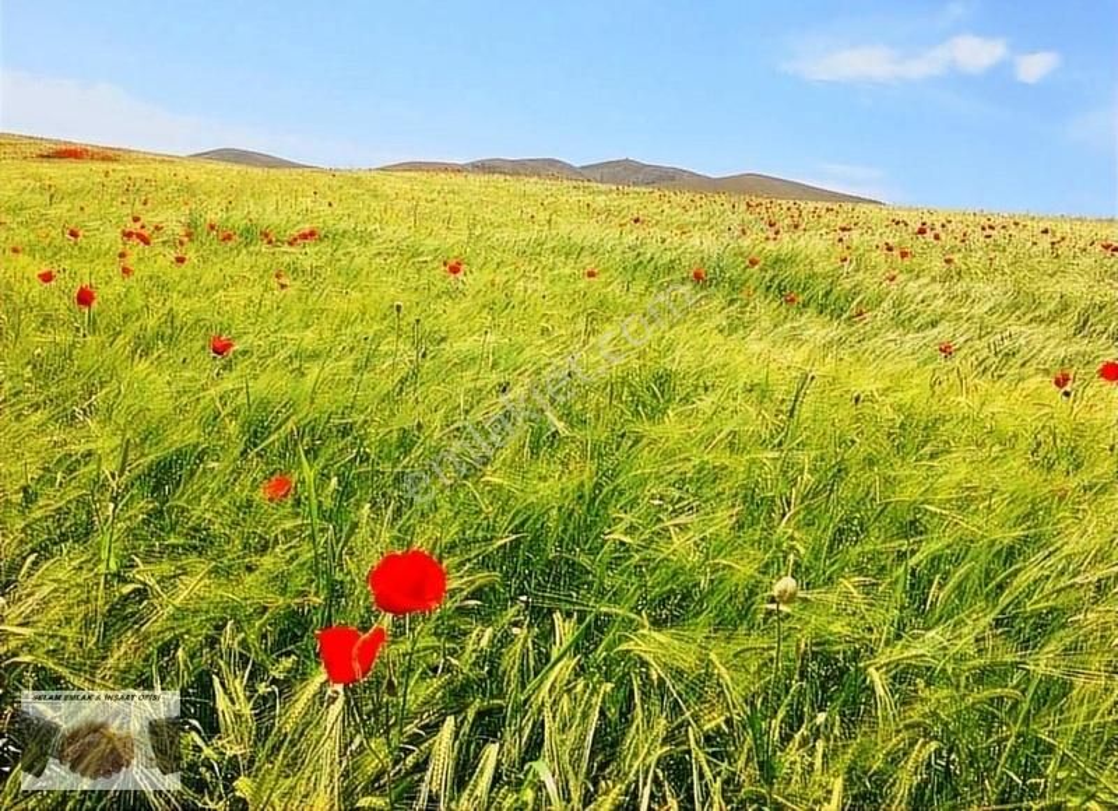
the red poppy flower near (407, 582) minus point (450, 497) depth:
-1.6 ft
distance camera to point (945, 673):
3.9 ft
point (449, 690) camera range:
3.9 ft
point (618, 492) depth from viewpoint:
4.9 ft
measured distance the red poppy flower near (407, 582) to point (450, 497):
1.6 ft
